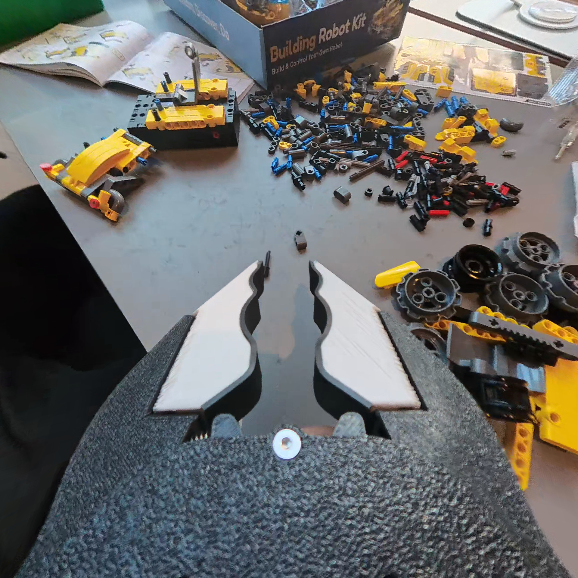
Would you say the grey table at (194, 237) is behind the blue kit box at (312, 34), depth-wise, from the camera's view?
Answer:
No
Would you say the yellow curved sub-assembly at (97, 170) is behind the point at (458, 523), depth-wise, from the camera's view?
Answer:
Yes
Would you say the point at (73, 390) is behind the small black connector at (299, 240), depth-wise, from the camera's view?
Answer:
Yes
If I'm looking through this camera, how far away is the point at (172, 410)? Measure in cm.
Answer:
6.2 centimetres
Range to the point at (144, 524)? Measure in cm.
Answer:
4.1 centimetres
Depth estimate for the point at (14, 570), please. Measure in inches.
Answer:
7.1 inches
